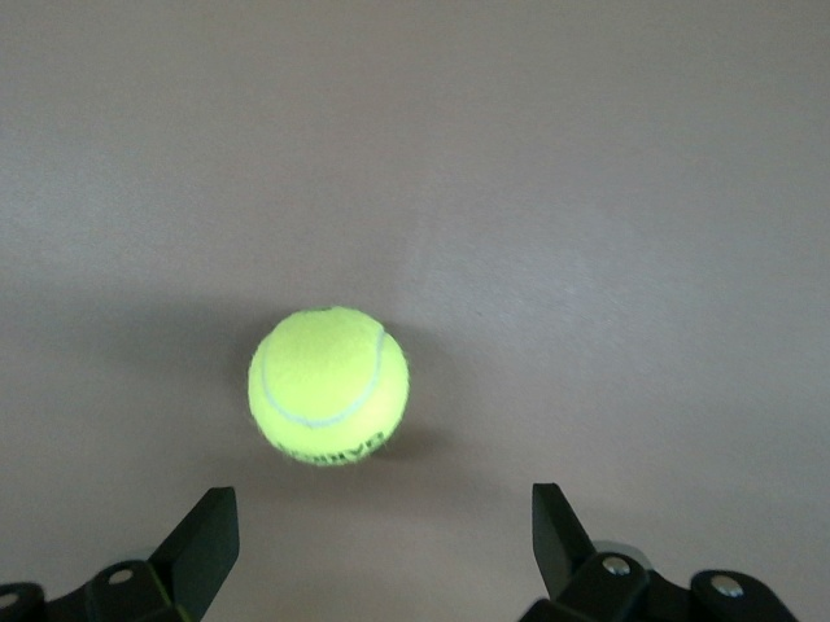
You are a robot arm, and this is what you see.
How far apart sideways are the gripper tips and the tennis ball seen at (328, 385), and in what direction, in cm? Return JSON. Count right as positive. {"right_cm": -2.2}
